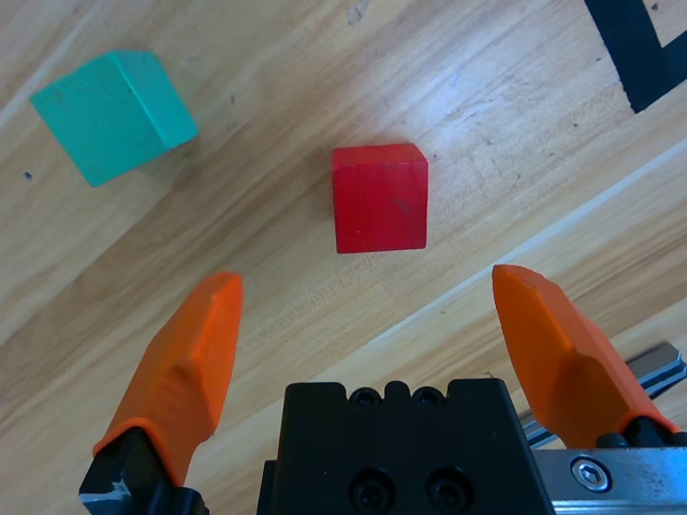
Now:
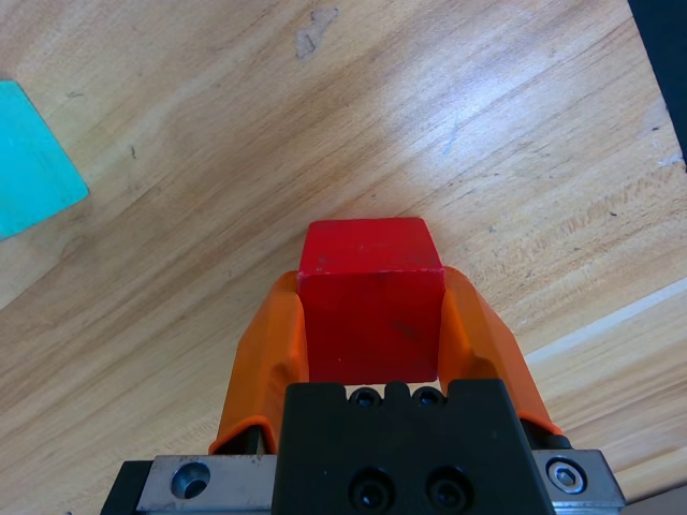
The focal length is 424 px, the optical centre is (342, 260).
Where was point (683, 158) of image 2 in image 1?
[620, 80]
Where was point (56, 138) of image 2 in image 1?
[178, 93]
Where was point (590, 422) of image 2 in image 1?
[576, 299]
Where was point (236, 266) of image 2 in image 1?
[304, 183]
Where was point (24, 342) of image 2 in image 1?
[141, 259]
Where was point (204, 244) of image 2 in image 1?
[281, 167]
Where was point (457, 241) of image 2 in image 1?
[465, 154]
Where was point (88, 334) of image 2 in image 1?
[190, 248]
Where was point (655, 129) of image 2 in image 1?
[598, 59]
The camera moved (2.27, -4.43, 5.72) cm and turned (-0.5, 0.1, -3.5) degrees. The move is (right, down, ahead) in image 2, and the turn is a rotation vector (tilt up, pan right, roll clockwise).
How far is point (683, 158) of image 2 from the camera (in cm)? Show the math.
In image 1: (620, 80)
Lens distortion: small
With the camera's turn undone = (620, 80) rotated by (0.5, -0.1, 3.5) degrees = (631, 93)
Shift in y = 93 − 158 = -65 px
Pixels from centre = 93 − 260 = -167 px
Depth = (focal length × move down − pixels from centre × move ahead) ÷ shift = (424 × (-4.43) − (-167) × 5.72) ÷ (-65) = (-1878.32 − (-955.24)) ÷ (-65) = -923.08 ÷ (-65) = 14.2 cm
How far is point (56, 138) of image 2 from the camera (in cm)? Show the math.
In image 1: (178, 93)
Lens distortion: small
With the camera's turn undone = (178, 93) rotated by (0.5, -0.1, 3.5) degrees = (187, 79)
Shift in x = 187 − 56 = 131 px
Pixels from centre = 187 − 342 = -155 px
Depth = (focal length × move right − pixels from centre × move ahead) ÷ shift = (424 × 2.27 − (-155) × 5.72) ÷ 131 = (962.48 − (-886.6)) ÷ 131 = 1849.08 ÷ 131 = 14.1 cm
